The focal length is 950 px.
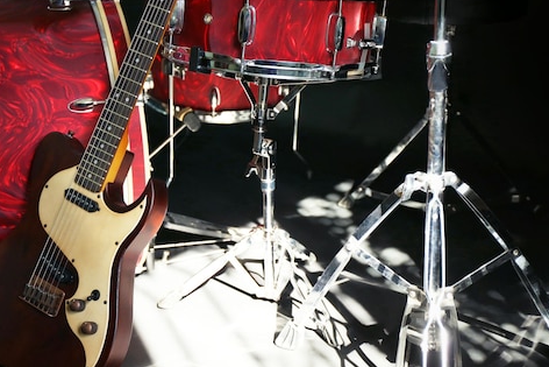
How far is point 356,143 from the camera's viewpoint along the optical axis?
367 cm

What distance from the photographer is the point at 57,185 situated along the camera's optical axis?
2.25 meters

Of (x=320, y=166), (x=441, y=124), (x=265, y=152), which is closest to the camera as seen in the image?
(x=441, y=124)

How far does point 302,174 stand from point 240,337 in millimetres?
1108

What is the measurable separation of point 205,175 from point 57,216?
45.3 inches

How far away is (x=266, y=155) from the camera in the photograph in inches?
95.7

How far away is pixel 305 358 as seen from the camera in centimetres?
230

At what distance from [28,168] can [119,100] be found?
32cm

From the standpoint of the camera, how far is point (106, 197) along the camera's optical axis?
7.12 ft

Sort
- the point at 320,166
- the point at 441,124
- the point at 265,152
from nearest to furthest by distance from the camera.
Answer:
1. the point at 441,124
2. the point at 265,152
3. the point at 320,166

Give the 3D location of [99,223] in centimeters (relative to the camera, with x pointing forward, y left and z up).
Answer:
(215, 40, -9)

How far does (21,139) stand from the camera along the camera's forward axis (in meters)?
2.35

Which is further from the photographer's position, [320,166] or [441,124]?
[320,166]

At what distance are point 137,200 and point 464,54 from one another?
6.00 feet

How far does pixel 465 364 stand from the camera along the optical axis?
2.29 metres

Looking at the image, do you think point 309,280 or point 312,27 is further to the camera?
point 309,280

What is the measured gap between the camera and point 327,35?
223cm

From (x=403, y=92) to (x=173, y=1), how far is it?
5.56 feet

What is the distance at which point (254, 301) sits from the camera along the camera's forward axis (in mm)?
2553

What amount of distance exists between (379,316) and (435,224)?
21.0 inches

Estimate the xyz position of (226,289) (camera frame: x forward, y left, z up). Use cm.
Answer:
(261, 13, -29)

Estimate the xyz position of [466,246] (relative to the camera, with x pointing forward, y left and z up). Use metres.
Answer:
(2.86, -0.58, -0.19)

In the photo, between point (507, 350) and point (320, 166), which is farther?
point (320, 166)
